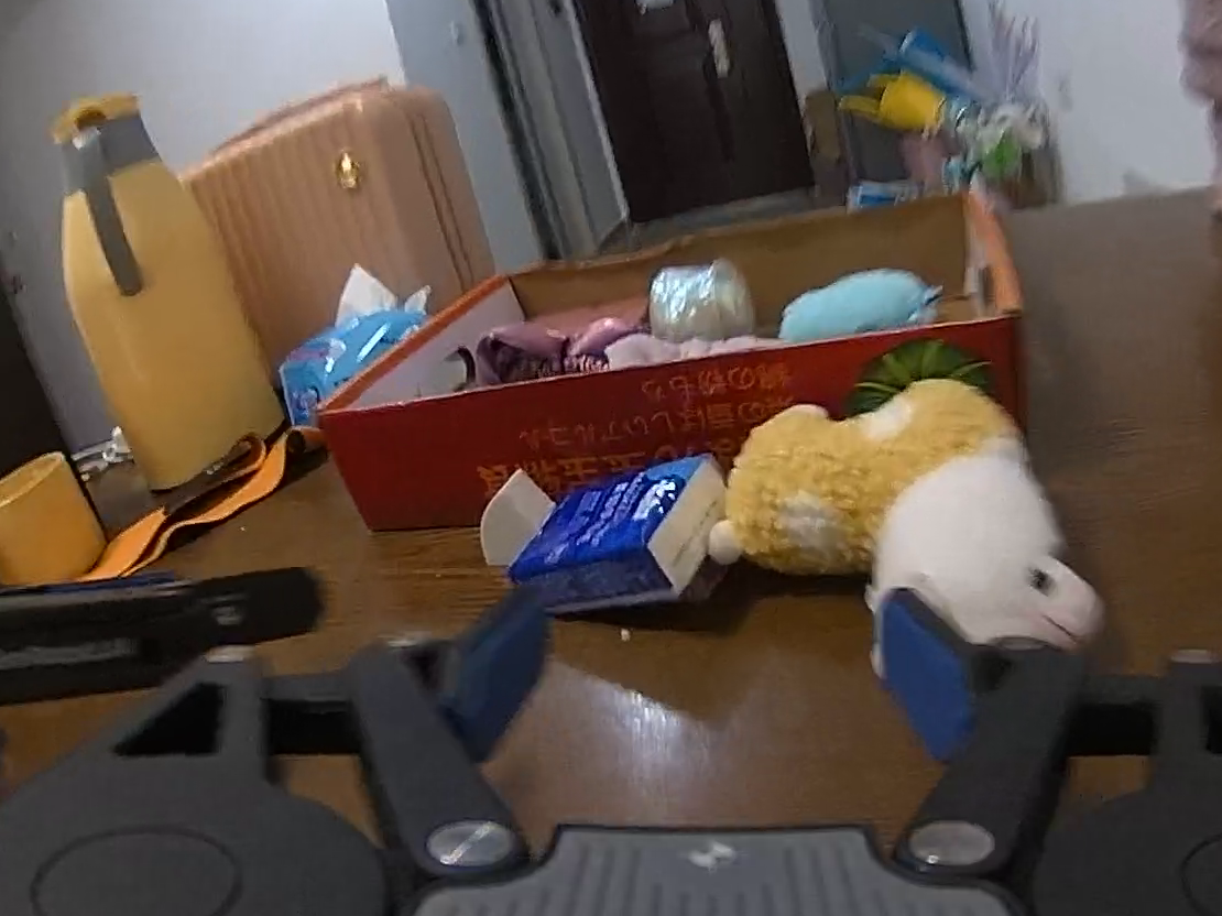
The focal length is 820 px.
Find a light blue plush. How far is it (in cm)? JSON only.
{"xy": [881, 298], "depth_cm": 44.2}
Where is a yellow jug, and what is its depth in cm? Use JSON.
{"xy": [148, 274], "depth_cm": 49.6}
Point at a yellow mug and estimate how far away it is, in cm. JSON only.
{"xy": [37, 532], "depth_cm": 41.3}
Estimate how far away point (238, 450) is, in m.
0.552
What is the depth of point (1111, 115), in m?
1.452
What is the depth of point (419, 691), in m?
0.081
